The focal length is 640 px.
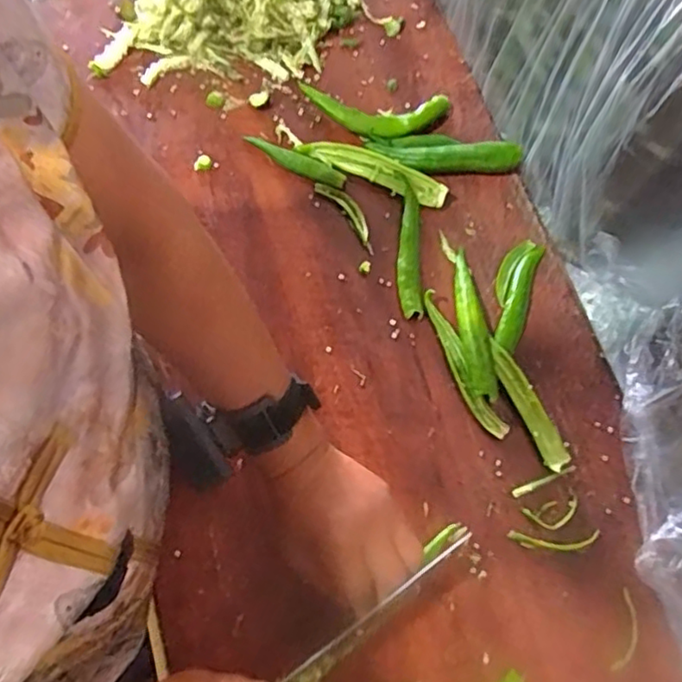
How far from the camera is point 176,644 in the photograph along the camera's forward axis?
0.446 m

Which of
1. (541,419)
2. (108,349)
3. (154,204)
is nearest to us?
(108,349)

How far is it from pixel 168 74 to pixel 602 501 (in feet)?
1.727

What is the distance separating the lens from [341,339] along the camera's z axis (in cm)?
52.3

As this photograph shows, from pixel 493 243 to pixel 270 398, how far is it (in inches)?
10.16

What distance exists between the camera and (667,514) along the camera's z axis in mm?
479

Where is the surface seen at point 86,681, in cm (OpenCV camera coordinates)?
(-15.9, 21.3, 39.7)

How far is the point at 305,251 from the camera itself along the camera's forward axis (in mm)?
540

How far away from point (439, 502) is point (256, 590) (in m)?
0.150

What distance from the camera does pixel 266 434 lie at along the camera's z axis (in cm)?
42.8

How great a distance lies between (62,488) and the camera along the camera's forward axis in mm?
279

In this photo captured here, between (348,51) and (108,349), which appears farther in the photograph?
(348,51)

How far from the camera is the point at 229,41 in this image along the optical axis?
59.7 cm

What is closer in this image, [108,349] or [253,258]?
[108,349]

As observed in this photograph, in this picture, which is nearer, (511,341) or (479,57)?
(511,341)

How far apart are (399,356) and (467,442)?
3.45 inches

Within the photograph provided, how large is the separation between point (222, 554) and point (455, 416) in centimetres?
20.6

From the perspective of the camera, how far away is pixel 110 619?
0.371 metres

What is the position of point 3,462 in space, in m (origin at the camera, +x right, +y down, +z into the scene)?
(-0.127, 0.045, 0.238)

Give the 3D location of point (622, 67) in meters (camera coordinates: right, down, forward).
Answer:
(0.177, -0.171, 0.398)

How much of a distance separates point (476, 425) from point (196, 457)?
0.713 feet

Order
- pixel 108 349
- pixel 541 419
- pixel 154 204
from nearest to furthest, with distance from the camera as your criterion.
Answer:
1. pixel 108 349
2. pixel 154 204
3. pixel 541 419

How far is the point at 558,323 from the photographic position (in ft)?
1.765
